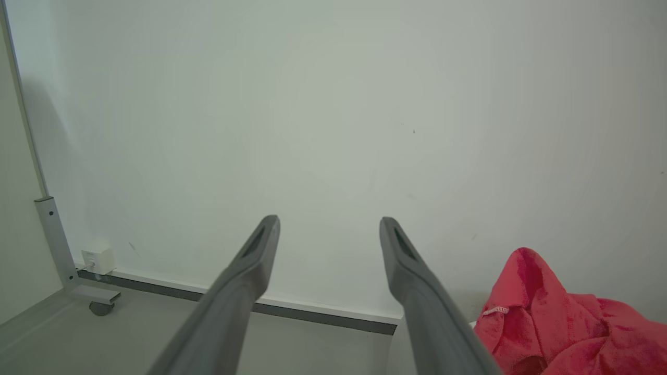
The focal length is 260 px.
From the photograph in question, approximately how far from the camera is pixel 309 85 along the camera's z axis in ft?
1.936

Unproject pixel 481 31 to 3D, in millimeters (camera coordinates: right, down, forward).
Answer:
(298, -352, 491)

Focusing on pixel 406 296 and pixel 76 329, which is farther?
pixel 76 329

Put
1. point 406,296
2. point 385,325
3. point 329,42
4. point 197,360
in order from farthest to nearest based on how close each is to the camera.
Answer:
1. point 385,325
2. point 329,42
3. point 406,296
4. point 197,360

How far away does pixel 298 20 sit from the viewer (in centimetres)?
54.8

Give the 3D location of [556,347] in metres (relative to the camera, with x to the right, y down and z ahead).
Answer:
(0.216, 0.134, 0.234)

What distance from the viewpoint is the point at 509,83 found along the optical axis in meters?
0.511

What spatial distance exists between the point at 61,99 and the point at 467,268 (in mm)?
1273

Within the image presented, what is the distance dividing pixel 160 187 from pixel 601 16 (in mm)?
1119

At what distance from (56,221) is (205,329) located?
1021 mm

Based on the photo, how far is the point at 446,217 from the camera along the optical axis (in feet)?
2.068

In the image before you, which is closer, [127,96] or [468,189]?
[468,189]

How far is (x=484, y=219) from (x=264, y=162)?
1.877 feet

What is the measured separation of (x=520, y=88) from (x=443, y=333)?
63.9 centimetres

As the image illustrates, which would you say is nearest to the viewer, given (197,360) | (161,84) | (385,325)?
(197,360)

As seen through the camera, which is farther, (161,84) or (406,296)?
(161,84)

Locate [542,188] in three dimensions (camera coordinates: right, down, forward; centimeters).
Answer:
(47.8, -4.3, 56.4)

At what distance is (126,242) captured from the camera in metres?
0.853

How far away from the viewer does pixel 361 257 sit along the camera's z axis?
70.9 centimetres

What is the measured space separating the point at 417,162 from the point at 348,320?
51.3 centimetres

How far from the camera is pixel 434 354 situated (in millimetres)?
60

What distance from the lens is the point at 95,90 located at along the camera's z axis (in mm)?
700

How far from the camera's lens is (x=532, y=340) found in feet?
0.821
